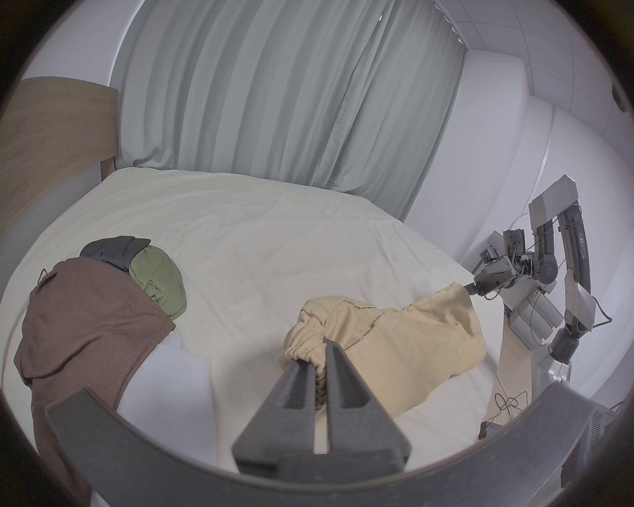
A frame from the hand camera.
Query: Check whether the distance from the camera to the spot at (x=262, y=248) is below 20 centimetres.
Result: No.
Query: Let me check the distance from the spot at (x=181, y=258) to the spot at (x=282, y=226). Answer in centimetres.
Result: 31.6 centimetres.
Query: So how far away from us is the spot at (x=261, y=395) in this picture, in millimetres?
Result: 169 millimetres.
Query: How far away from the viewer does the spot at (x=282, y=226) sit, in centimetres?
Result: 54.5 centimetres.
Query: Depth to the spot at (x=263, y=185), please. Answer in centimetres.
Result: 92.4 centimetres.
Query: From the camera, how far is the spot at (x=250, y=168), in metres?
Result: 1.027 metres.
